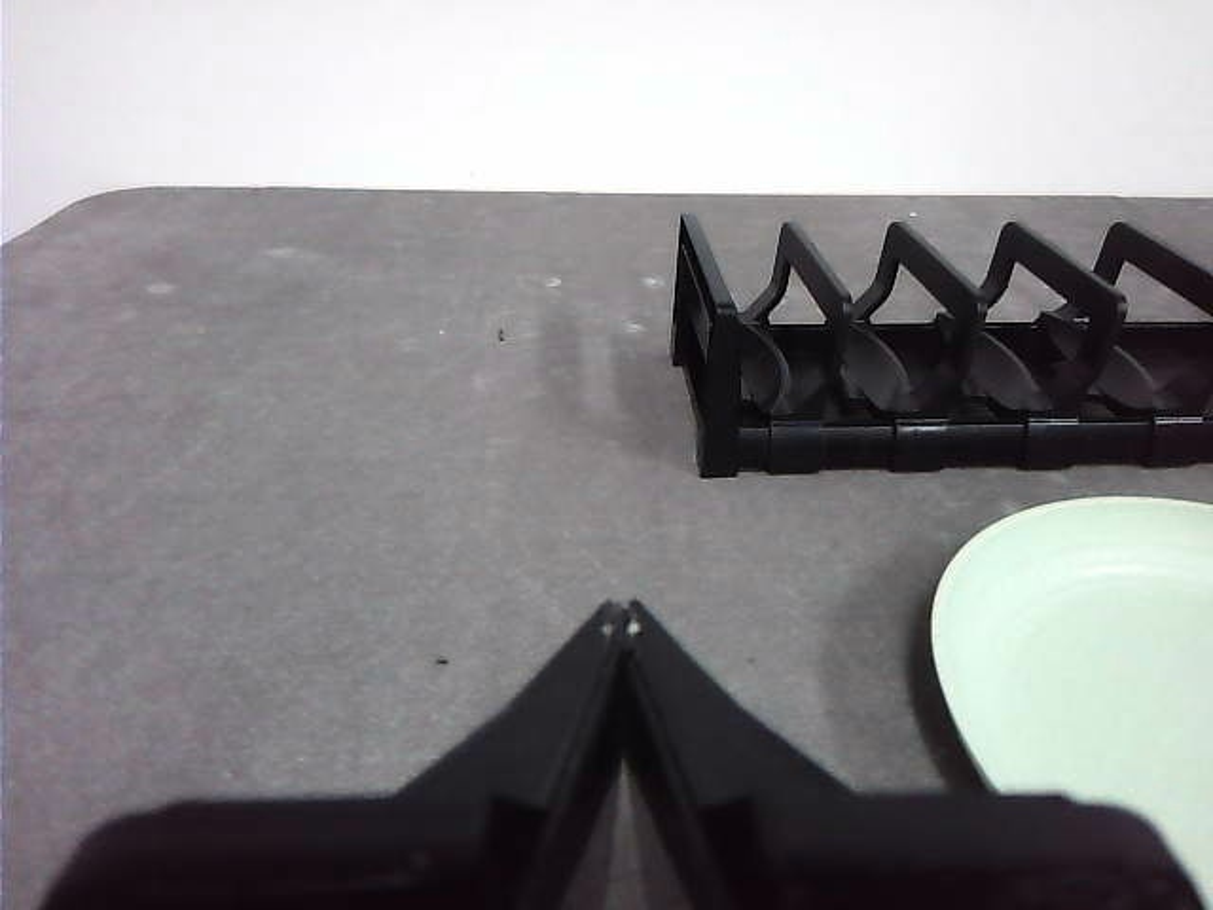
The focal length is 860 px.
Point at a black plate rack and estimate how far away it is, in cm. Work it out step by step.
Location: (1081, 383)
Opposite edges: (941, 254), (941, 467)
Size in pixels = 467 - 254 = 213 px
Real size: about 9.5 cm
Depth = focal length * real size / size in pixels = 860 * 9.5 / 213 = 38.4 cm
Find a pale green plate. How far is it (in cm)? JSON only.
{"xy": [1071, 615], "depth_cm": 29.5}
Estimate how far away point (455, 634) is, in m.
0.29
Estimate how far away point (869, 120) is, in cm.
70.5
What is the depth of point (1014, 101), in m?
0.70
